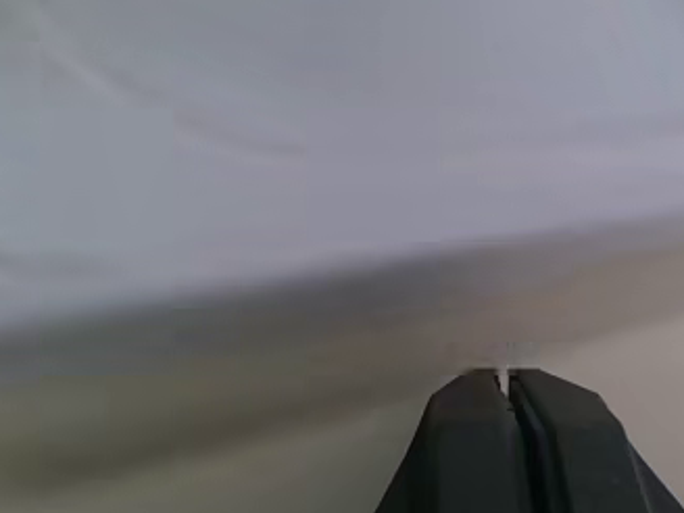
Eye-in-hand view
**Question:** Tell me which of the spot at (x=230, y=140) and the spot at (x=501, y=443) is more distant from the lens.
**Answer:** the spot at (x=230, y=140)

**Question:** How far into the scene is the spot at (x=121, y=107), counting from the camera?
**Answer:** 9.6 cm

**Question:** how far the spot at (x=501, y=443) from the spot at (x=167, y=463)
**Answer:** 3.6 cm

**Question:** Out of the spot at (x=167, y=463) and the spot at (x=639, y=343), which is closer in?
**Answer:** the spot at (x=167, y=463)

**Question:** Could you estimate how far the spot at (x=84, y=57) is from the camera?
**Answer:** 9.8 cm

